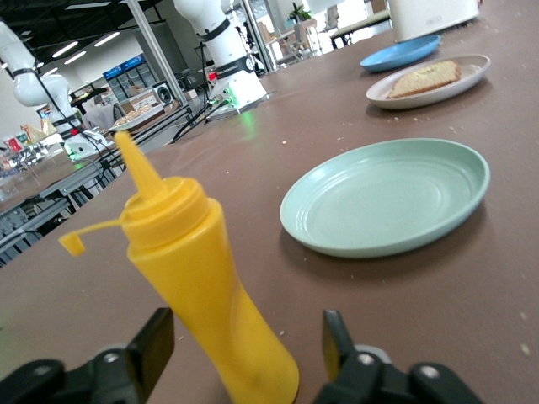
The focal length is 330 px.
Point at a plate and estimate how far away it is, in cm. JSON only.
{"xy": [384, 198], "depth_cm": 33.8}
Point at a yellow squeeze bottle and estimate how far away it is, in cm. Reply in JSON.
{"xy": [173, 225], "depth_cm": 12.7}
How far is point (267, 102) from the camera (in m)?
1.052
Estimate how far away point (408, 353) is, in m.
0.197
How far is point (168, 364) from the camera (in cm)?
26.1
